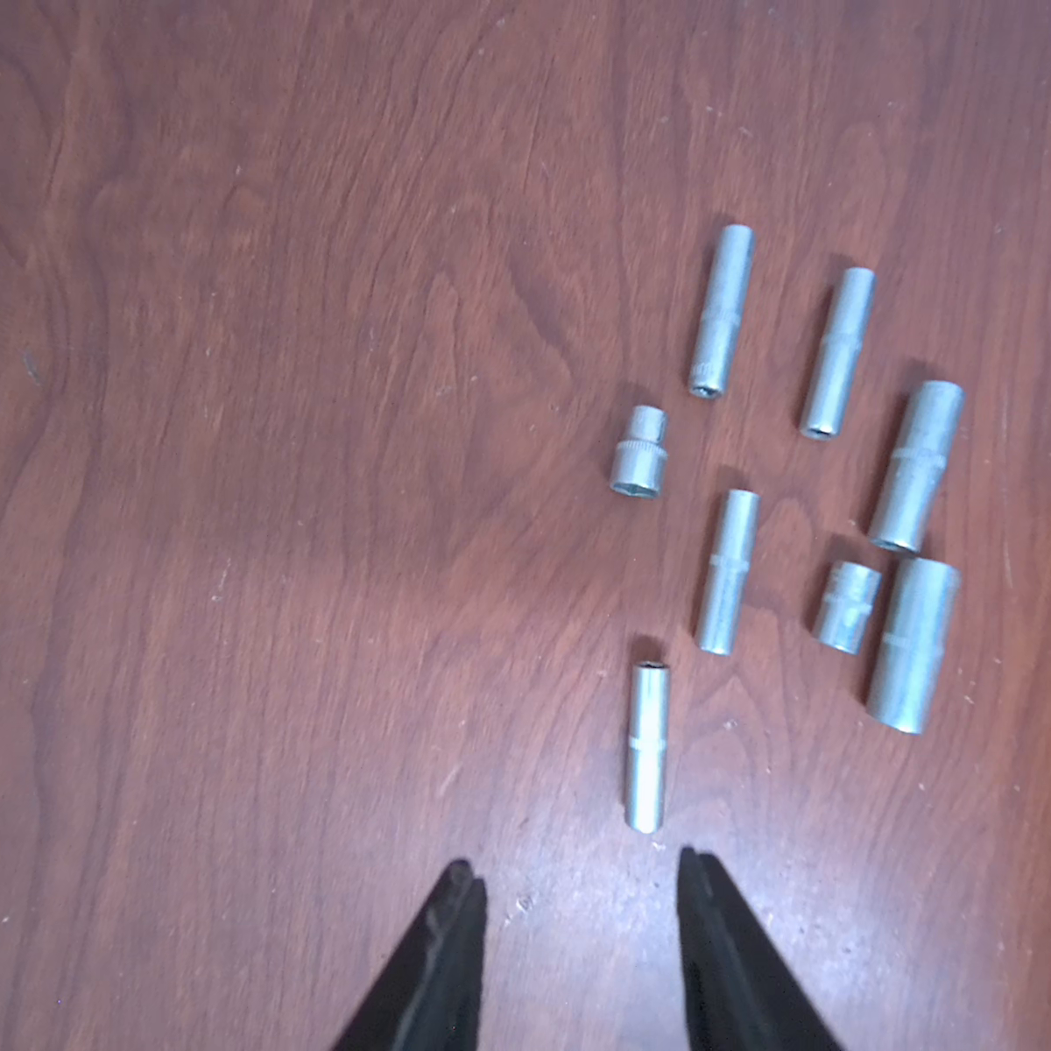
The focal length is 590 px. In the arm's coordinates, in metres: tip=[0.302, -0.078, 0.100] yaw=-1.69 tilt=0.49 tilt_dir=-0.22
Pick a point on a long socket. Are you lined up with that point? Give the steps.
Long socket: at (648, 758)
Where the gripper would land: (577, 707)
Gap right in the picture ~ 0.022 m
Gap up in the picture ~ -0.013 m
Picture right, in the arm's axes = (cos(yaw), sin(yaw)) = (cos(-1.69), sin(-1.69)) = (-0.119, -0.993)
Picture up, in the arm's axes = (-sin(yaw), cos(yaw)) = (0.993, -0.119)
Move = gap right * picture right + gap up * picture up = 0.022 * (-0.119, -0.993) + (-0.013) * (0.993, -0.119) = (-0.016, -0.020) m
New position = tip + move = (0.302, -0.078) + (-0.016, -0.020) = (0.286, -0.098) m
Length of the move = sqrt((-0.016)**2 + (-0.020)**2) = 0.026 m
Lined up (within 0.02 m)? 0.026 >= 0.02, so no
